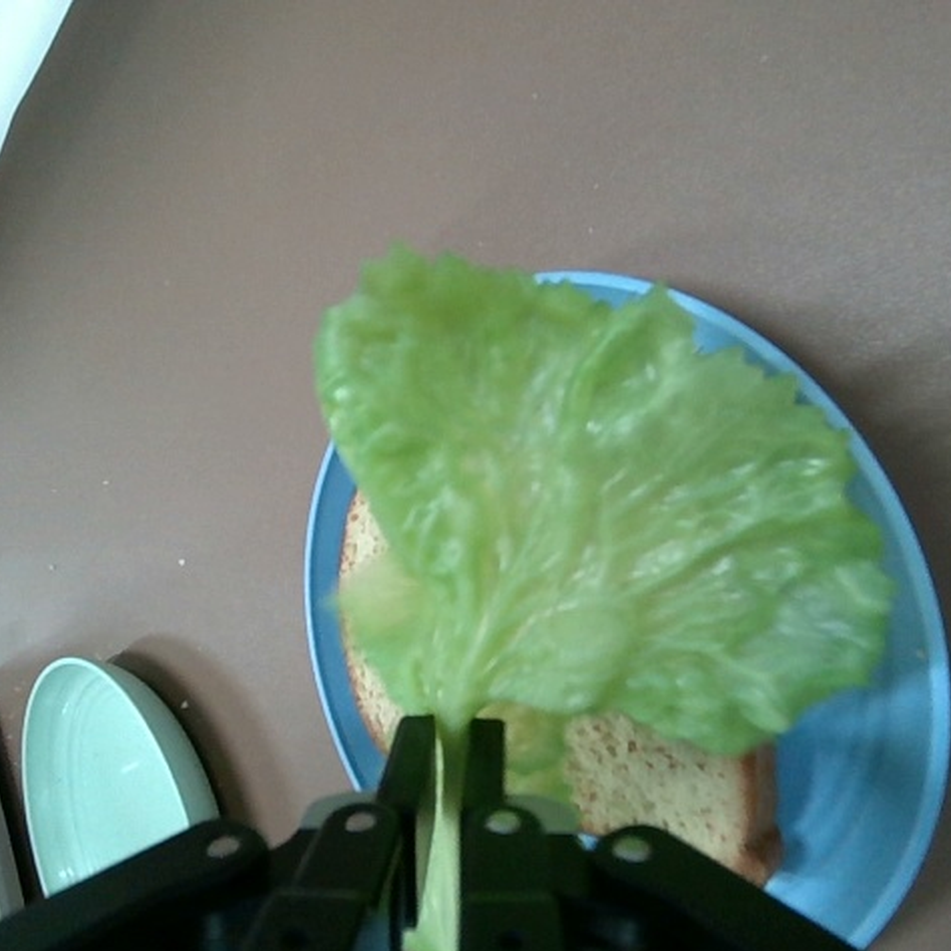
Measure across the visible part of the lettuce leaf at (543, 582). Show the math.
Actual size ≈ 10.6 cm
Edges: (344, 622), (869, 518)
Size in the image = √((869 - 344)² + (622 - 518)²) = 535 px
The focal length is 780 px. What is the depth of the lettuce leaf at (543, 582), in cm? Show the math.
Distance from the camera = focal length × actual size / size in the image = 780 × 10.6 / 535 = 15.5 cm
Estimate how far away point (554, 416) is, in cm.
14.4
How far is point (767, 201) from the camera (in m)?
0.19
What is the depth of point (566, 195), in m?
0.23
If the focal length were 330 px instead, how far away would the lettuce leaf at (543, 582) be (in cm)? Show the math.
Distance from the camera = focal length × actual size / size in the image = 330 × 10.6 / 535 = 6.5 cm
